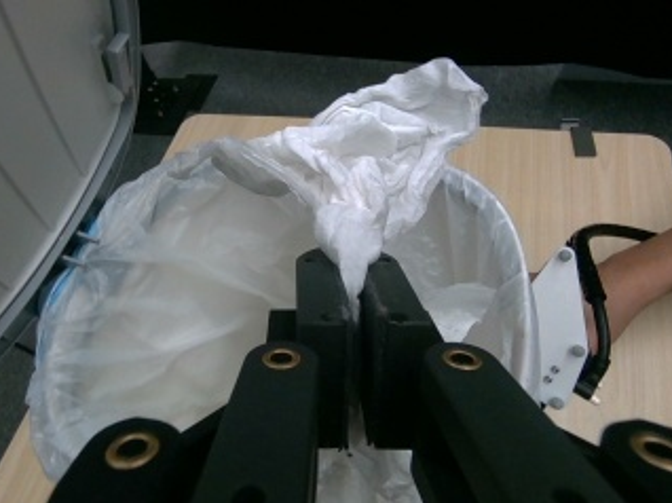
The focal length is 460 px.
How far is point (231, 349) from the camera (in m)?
0.320
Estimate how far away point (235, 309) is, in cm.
32.5
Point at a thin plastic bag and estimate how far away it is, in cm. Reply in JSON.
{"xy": [343, 184], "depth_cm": 12.3}
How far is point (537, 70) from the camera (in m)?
1.445
